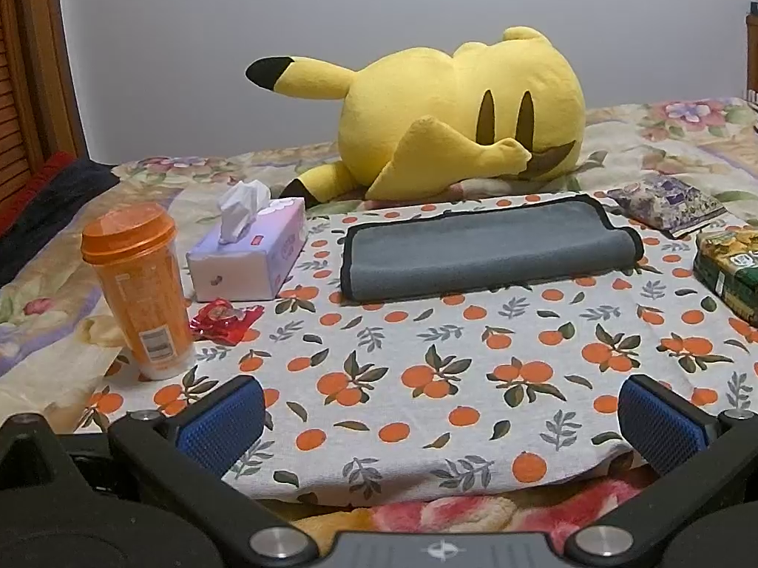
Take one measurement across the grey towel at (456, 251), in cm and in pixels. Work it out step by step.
Real size ≈ 30.3 cm
Opposite edges: (341, 267), (634, 229)
Size in pixels = √((634 − 341)² + (267 − 229)²) = 295 px
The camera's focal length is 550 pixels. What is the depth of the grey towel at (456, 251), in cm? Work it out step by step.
Distance = focal length × real size / size in pixels = 550 × 30.3 / 295 = 56.5 cm
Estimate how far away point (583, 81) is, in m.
1.882
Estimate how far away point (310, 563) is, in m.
0.057
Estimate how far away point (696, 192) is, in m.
0.662
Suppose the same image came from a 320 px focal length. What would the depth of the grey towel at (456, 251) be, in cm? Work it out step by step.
Distance = focal length × real size / size in pixels = 320 × 30.3 / 295 = 32.9 cm
